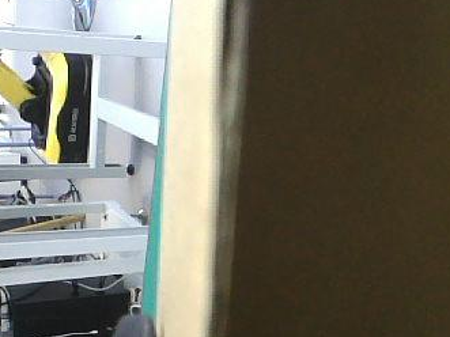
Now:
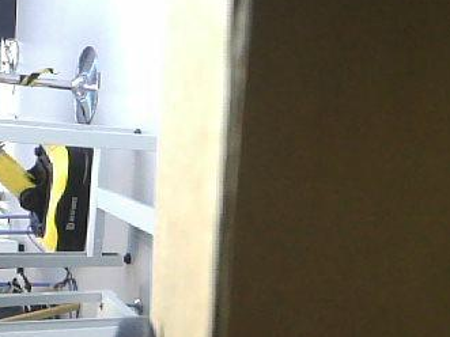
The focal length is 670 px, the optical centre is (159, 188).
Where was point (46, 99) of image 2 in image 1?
[43, 5]
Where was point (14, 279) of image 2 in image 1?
[18, 191]
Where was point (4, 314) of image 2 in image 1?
[10, 226]
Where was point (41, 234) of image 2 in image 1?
[43, 146]
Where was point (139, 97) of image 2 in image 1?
[139, 1]
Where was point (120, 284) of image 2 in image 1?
[123, 195]
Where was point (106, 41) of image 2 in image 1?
out of view
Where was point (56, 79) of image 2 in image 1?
out of view
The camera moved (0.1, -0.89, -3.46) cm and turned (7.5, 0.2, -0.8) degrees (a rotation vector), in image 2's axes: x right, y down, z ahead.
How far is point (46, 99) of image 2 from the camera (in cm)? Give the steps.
Same point in image 1: (43, 5)
Lens distortion: small
Without the rotation = (43, 5) rotated by (-7.5, -0.2, 0.8) degrees = (46, 95)
Shift in y = 95 - 99 = -4 px, too small to triangulate
Estimated depth ≈ 395.3 cm
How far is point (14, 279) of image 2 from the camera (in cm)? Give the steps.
Same point in image 1: (18, 191)
Lens distortion: small
Without the rotation = (18, 191) rotated by (-7.5, -0.2, 0.8) degrees = (14, 277)
Shift in y = 277 - 279 = -2 px, too small to triangulate
Estimated depth ≈ 364.0 cm
